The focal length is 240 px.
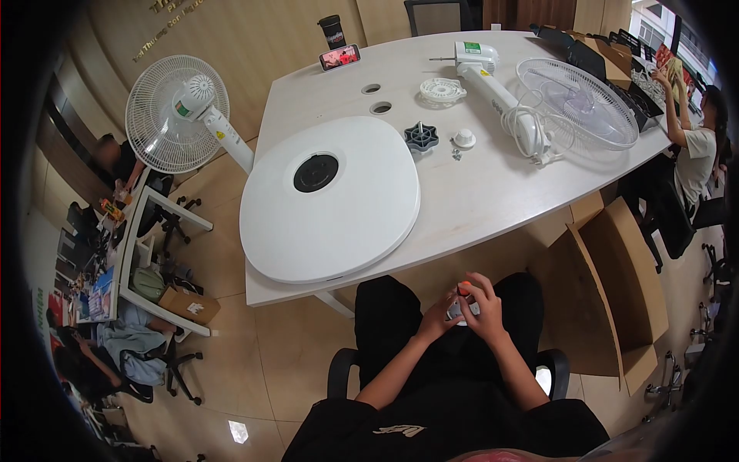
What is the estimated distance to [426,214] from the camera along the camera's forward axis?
424mm

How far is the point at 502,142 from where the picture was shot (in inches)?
18.74

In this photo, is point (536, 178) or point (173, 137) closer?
point (536, 178)

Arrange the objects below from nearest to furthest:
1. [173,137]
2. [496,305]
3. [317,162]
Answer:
[496,305]
[317,162]
[173,137]

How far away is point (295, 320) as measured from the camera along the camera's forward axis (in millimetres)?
1087

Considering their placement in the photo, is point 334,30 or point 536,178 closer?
point 536,178

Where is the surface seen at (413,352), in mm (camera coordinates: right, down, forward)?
(75, 321, 479)

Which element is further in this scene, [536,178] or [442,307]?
[442,307]

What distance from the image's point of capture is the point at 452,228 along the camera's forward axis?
405 mm

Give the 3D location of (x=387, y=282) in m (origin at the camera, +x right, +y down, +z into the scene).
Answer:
(0.022, 0.222, 0.753)

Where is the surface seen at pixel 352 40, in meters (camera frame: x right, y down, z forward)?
(-0.204, -1.222, 1.329)

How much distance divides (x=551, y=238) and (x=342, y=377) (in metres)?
0.982

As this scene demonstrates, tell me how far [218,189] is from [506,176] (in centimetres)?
195.3

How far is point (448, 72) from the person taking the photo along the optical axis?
63.9cm

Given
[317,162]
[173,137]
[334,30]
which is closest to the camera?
[317,162]

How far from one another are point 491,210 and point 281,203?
1.336 ft

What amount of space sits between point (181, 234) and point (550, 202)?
222.3cm

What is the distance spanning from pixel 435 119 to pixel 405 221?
301mm

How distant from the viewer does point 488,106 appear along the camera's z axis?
0.533m

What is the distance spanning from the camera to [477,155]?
1.548ft

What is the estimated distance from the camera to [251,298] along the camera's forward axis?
40.0 centimetres

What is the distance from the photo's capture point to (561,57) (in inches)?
26.80

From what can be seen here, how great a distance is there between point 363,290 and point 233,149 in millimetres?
640
